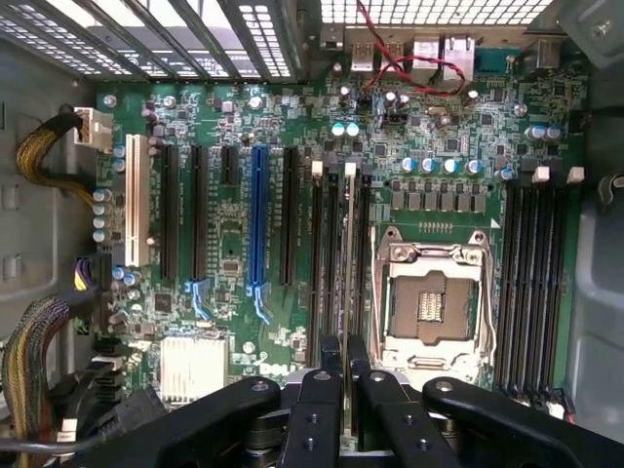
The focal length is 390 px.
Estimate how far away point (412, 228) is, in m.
0.252
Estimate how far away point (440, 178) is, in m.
0.249
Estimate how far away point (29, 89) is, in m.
0.216
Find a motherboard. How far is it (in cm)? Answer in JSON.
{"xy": [274, 218], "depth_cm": 25.8}
